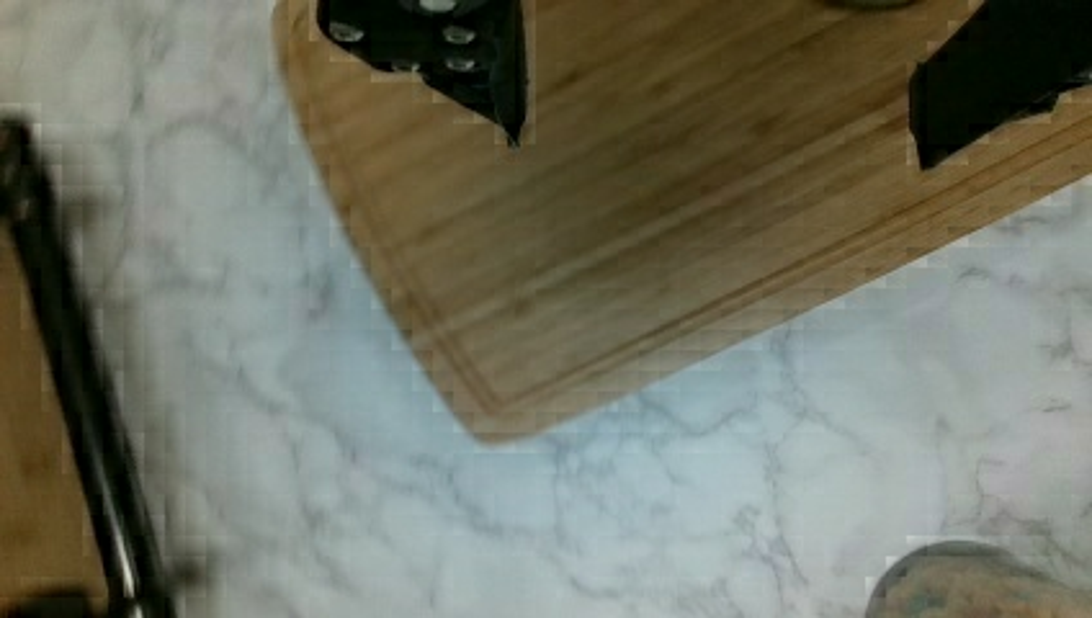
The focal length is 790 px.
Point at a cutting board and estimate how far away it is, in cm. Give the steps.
Pixel: (712, 191)
Edges: (343, 220), (995, 220)
Apparent size = 995 − 343 = 652 px
Real size ≈ 33.3 cm
Depth = focal length × real size ÷ apparent size = 790 × 33.3 ÷ 652 = 40.3 cm
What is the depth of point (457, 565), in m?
0.43
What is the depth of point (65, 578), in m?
0.39
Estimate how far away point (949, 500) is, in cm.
39.8
